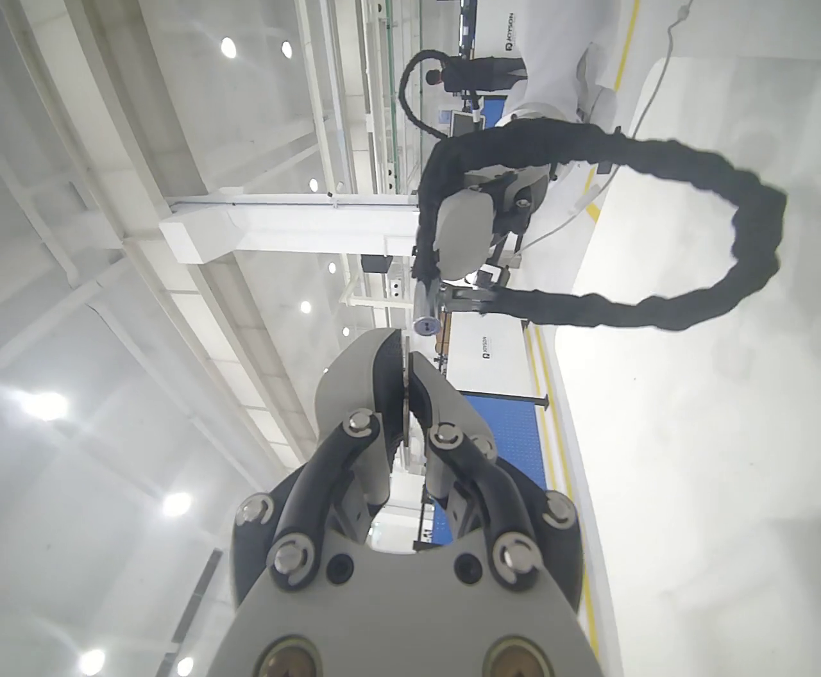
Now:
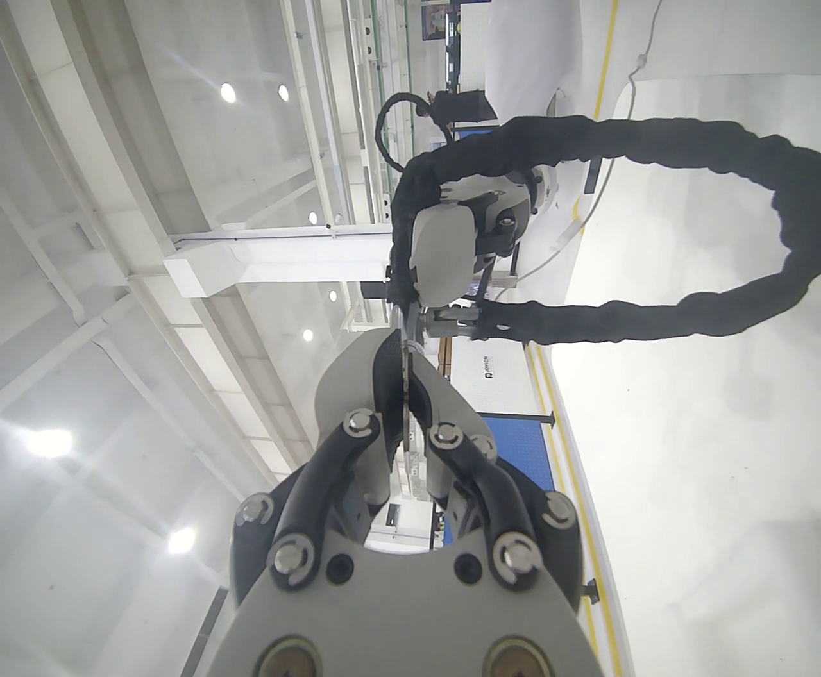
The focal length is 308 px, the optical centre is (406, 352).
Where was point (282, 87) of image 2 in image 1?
[286, 43]
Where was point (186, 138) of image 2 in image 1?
[183, 94]
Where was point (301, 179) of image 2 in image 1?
[303, 142]
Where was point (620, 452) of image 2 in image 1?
[620, 439]
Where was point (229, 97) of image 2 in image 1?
[230, 52]
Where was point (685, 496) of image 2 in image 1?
[685, 486]
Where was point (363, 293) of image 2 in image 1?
[363, 266]
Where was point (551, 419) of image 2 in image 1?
[545, 402]
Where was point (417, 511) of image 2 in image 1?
[409, 483]
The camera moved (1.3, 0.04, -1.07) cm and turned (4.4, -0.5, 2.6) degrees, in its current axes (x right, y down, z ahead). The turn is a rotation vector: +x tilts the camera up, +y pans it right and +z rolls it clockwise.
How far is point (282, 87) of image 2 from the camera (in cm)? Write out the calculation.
Match in image 1: (286, 43)
Lens distortion: too large to triangulate
Depth ~ 435.4 cm
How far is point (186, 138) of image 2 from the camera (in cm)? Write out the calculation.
Match in image 1: (183, 94)
Lens distortion: too large to triangulate
Depth ~ 368.8 cm
